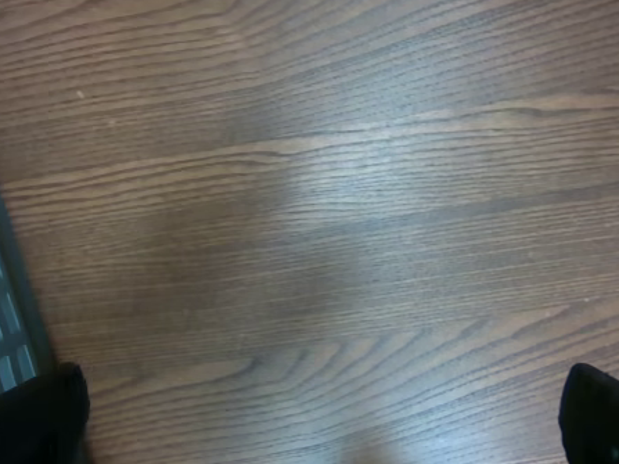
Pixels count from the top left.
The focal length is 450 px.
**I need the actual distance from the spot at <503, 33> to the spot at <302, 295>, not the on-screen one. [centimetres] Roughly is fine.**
approximately 25 cm

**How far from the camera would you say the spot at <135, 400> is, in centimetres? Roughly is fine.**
approximately 35 cm

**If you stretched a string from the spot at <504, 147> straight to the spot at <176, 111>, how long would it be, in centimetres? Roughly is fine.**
approximately 25 cm

